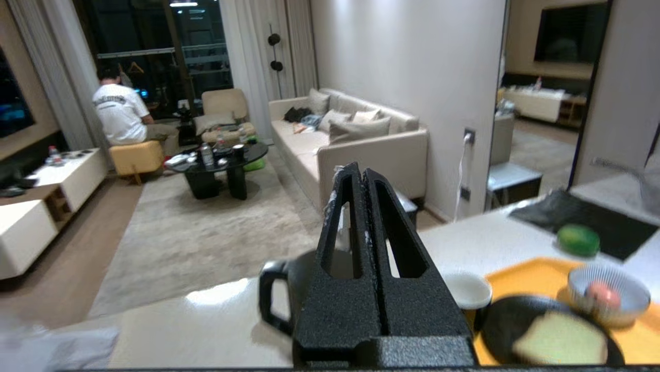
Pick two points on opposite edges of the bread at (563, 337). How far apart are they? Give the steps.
Physical size: about 13.4 cm
Edge pixels: (521, 337), (606, 338)
Size in the image = sqrt((606 - 521)^2 + (338 - 337)^2) = 85 px
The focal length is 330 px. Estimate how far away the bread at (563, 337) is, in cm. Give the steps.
Depth = focal length * physical size / size in the image = 330 * 13.4 / 85 = 52.0 cm
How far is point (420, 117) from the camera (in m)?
2.488
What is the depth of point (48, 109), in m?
3.865
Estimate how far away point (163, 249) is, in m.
2.583
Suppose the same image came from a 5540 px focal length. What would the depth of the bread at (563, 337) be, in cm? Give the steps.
Depth = focal length * physical size / size in the image = 5540 * 13.4 / 85 = 873.4 cm
